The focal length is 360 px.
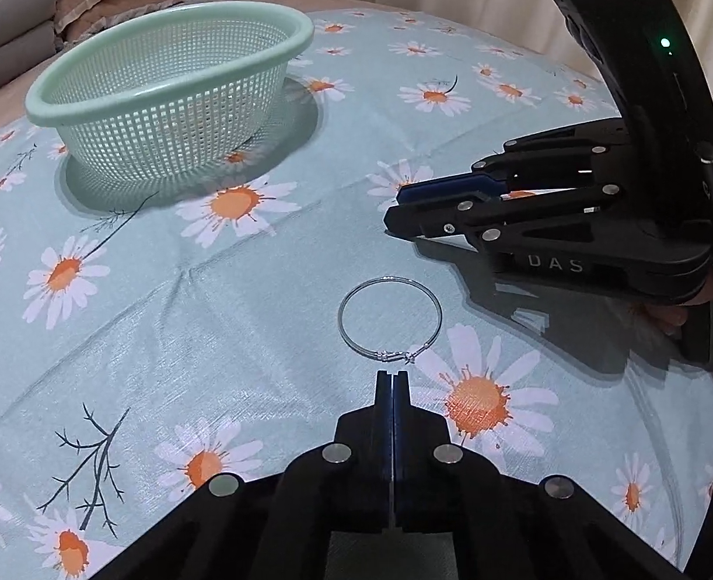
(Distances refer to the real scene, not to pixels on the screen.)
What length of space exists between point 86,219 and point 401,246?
0.188m

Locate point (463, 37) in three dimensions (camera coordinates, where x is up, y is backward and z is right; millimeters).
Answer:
(391, -437, 155)

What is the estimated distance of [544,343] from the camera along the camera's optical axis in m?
0.143

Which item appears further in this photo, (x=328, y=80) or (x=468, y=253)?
(x=328, y=80)

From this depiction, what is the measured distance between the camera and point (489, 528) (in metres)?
0.055

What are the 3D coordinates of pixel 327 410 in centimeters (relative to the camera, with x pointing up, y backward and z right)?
(-4.3, -12.4, -1.1)

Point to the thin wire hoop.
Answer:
(391, 319)

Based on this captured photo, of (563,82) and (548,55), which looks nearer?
(563,82)

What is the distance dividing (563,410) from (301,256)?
0.133 m

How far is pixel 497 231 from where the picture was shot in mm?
124

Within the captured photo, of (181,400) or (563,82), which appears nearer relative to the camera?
(181,400)

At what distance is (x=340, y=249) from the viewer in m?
0.172

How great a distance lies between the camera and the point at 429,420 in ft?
0.323

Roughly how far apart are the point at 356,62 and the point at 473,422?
355mm

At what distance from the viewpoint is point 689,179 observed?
0.069 metres

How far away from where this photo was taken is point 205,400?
0.122m

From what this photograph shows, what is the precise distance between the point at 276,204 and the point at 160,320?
8.5 centimetres

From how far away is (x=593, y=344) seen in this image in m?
0.142
